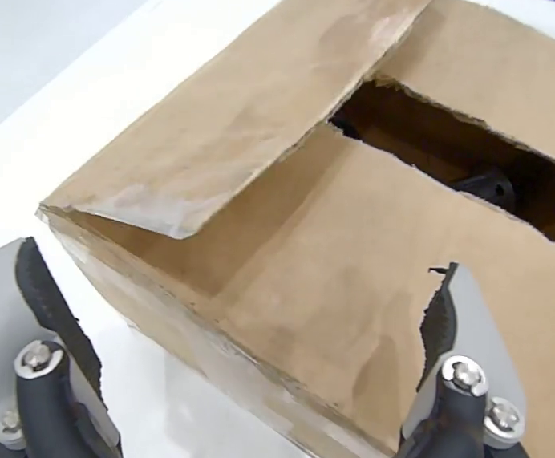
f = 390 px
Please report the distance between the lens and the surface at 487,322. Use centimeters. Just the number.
10.5
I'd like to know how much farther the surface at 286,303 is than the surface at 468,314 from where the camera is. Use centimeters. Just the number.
4.6
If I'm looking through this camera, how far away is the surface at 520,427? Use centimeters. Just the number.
8.3
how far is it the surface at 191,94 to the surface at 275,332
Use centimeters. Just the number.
12.9
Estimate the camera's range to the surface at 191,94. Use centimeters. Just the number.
19.9
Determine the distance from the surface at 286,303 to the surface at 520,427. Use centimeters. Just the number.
8.7
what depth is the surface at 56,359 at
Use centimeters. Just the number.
7.2
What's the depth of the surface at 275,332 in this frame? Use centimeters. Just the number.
14.6
